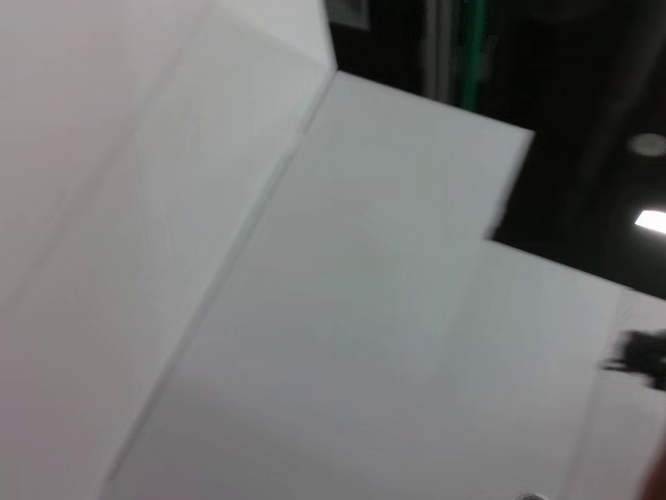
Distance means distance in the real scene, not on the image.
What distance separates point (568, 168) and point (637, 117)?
0.548 metres

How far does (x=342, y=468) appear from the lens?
3.028 feet

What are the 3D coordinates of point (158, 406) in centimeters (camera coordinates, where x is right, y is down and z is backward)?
(-25.1, 23.1, -95.7)

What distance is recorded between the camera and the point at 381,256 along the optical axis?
105.9 centimetres

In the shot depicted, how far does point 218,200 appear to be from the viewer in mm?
951

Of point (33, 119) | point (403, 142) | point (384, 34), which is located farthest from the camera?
point (384, 34)

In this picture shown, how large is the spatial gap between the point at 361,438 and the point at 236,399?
0.643 feet

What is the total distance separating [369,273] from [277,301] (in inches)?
6.25

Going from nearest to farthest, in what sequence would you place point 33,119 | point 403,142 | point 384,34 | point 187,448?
point 33,119 → point 187,448 → point 403,142 → point 384,34

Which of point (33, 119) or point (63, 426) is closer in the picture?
point (33, 119)

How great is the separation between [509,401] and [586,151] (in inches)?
113.83

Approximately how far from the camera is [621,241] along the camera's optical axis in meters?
4.473

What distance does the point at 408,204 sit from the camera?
111.2cm

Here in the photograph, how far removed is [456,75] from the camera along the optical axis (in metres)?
3.436

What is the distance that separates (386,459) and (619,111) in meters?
2.997

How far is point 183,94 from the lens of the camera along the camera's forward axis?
0.796 m

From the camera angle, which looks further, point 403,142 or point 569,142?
point 569,142

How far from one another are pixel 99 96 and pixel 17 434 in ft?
1.200

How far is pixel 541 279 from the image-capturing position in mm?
1677

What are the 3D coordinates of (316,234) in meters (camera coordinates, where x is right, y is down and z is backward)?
(-0.016, -0.031, -1.081)

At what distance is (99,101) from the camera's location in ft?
2.149

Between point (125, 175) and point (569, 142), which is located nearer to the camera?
point (125, 175)

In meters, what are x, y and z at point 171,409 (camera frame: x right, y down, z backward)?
(-0.233, 0.236, -0.958)
